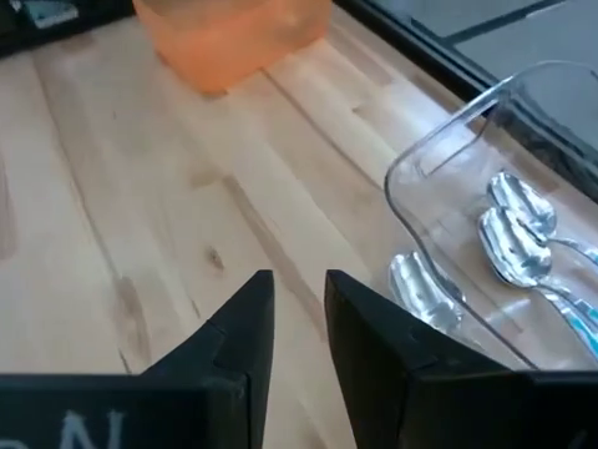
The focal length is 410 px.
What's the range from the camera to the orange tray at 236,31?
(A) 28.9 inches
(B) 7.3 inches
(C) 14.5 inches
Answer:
C
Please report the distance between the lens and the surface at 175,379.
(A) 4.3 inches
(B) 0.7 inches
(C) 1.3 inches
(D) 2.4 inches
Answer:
C
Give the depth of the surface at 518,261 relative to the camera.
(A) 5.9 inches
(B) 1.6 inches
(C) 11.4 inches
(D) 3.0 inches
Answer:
C
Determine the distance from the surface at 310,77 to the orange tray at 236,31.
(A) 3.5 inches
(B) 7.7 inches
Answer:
A
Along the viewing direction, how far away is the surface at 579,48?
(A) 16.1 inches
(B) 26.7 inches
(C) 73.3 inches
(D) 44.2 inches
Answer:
C
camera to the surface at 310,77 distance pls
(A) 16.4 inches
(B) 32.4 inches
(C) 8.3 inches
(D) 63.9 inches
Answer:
A
